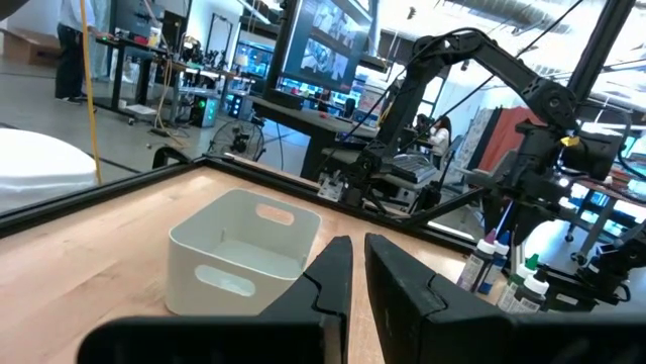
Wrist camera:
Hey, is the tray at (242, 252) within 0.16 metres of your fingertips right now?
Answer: Nope.
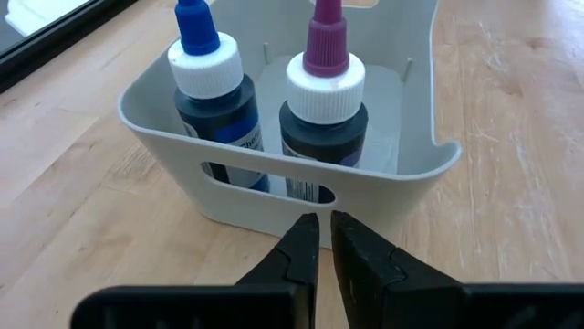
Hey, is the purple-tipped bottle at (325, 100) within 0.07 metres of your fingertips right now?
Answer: Yep.
